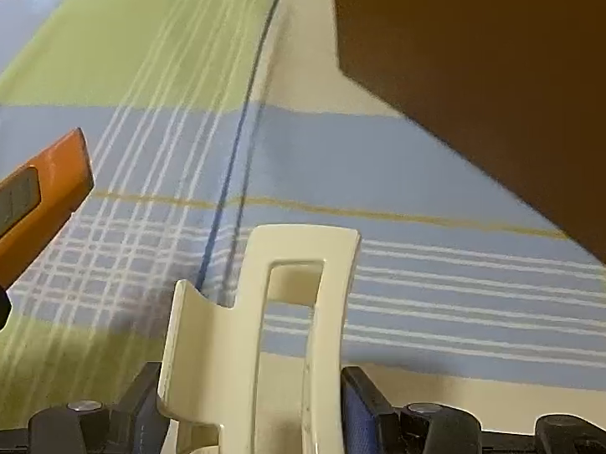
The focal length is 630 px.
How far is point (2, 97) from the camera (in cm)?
37.5
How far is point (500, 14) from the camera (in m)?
0.218
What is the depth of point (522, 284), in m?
0.239
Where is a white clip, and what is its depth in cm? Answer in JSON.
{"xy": [303, 265], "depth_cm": 15.0}
